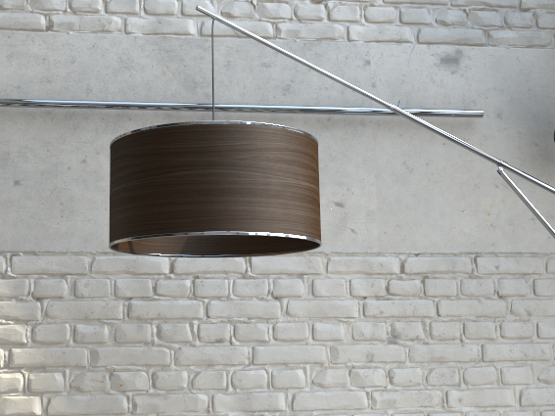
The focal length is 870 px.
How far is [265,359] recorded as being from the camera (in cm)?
298

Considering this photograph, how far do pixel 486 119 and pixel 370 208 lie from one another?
0.57 m

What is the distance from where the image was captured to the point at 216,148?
6.68 ft

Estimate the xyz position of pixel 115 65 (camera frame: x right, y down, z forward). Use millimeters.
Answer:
(-576, -508, 3029)

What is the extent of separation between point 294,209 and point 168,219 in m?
0.31

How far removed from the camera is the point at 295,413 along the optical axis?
2.98 metres

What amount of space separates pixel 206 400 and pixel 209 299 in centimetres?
34

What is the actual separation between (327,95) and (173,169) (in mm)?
1256

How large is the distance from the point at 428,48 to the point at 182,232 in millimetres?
1632

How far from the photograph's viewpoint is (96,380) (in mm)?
2854

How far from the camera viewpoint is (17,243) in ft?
9.40

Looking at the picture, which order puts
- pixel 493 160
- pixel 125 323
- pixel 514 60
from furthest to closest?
pixel 514 60 → pixel 125 323 → pixel 493 160

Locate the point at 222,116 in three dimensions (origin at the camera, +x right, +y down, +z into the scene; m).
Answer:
(-0.20, -0.33, 3.08)

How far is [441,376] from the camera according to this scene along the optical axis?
10.2 feet

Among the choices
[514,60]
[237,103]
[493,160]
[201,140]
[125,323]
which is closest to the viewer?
[201,140]

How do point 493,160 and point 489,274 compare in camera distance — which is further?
point 489,274

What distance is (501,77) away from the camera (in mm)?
3324

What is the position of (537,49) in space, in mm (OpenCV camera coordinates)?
(984, -603, 3372)

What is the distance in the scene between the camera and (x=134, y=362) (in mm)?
2890

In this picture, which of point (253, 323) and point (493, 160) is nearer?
point (493, 160)

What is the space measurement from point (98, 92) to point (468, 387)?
166cm

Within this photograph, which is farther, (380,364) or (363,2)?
(363,2)

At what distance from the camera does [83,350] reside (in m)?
2.86
